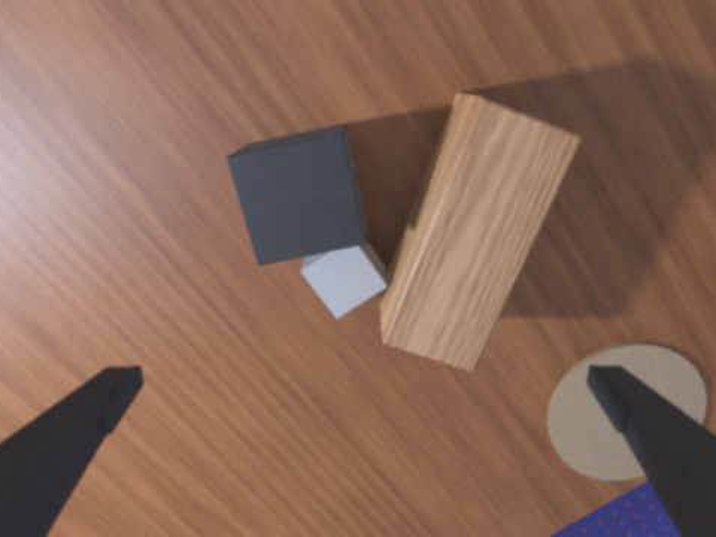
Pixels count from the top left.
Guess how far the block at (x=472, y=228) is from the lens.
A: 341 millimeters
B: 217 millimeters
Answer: B: 217 millimeters
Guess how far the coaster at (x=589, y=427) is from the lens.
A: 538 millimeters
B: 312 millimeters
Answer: B: 312 millimeters
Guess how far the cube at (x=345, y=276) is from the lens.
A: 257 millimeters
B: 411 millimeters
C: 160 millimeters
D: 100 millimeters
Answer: A: 257 millimeters
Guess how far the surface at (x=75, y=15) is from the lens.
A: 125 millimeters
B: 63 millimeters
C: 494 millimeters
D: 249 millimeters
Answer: D: 249 millimeters
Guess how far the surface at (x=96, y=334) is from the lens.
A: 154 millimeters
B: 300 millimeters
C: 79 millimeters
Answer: B: 300 millimeters
